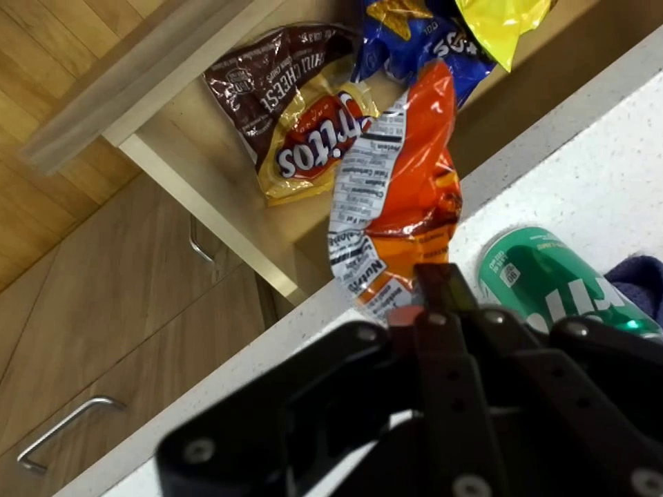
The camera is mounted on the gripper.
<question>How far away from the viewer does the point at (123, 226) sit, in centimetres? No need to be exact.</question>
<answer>It's about 86cm away.</answer>
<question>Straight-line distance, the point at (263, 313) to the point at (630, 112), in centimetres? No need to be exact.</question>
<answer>Roughly 30cm.</answer>
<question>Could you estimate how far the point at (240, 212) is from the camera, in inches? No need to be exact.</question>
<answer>Close to 15in.</answer>
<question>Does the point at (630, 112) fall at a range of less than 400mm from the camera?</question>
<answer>yes</answer>
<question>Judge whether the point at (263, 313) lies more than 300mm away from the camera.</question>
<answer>yes</answer>
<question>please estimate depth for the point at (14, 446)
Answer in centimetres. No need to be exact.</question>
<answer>It's about 53cm away.</answer>
